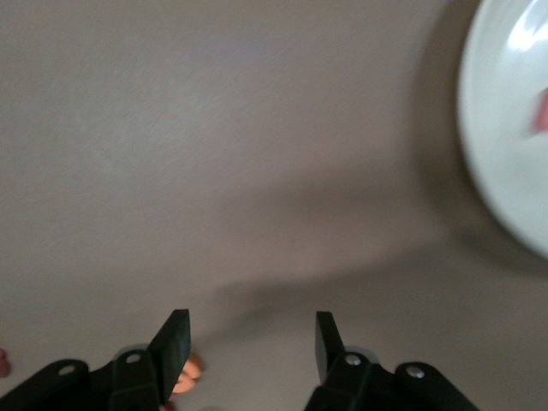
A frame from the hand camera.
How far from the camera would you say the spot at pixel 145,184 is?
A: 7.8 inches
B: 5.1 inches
A
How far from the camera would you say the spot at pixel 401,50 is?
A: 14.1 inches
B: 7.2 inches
B
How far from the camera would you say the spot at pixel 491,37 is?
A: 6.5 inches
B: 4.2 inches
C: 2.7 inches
A
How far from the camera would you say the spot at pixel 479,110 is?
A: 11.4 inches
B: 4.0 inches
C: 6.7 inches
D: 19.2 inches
C
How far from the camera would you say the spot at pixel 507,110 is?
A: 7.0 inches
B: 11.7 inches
A
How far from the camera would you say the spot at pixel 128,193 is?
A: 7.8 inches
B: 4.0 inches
A
